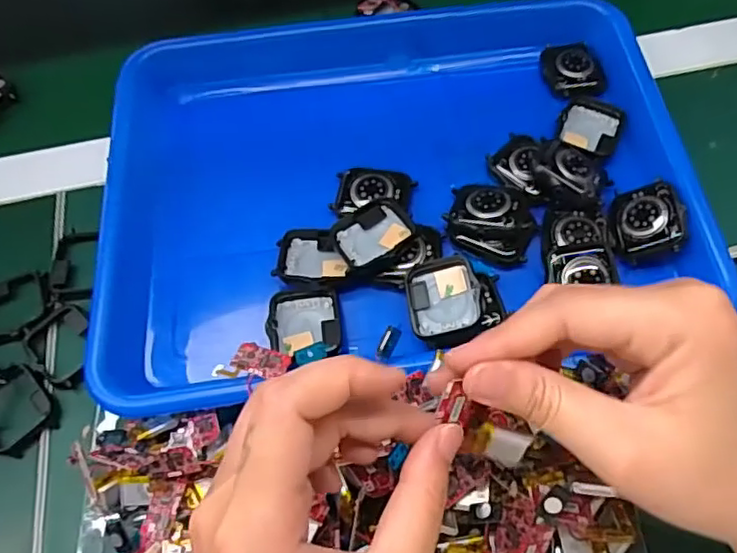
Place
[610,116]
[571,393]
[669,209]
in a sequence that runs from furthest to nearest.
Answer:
[610,116]
[669,209]
[571,393]

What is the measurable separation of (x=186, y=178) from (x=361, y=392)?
23.8cm

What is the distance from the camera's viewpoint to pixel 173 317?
34.9cm

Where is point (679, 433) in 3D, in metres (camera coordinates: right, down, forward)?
(0.094, 0.047, 0.182)

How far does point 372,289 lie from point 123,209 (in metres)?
0.145

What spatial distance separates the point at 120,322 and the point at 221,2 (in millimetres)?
1053

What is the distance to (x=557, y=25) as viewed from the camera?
401mm

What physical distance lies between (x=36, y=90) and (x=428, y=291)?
179.0 centimetres

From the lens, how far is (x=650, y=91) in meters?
0.361

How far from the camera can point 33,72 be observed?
1.736 metres

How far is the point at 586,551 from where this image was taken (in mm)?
279

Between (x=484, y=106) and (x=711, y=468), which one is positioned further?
(x=484, y=106)

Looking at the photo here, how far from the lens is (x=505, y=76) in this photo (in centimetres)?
41.0

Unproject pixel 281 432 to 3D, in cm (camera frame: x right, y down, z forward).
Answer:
(-2.3, 4.2, 16.8)

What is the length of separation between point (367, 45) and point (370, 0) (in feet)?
0.222

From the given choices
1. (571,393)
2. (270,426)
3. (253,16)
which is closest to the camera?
(270,426)

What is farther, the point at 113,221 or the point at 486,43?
the point at 486,43

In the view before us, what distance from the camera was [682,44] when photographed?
427mm

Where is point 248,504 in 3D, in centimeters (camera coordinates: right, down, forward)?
(-3.2, 6.0, 16.6)

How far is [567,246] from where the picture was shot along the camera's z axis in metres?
0.328

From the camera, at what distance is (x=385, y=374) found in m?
0.186

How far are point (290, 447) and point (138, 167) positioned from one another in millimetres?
247

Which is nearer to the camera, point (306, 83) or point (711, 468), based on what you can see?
point (711, 468)
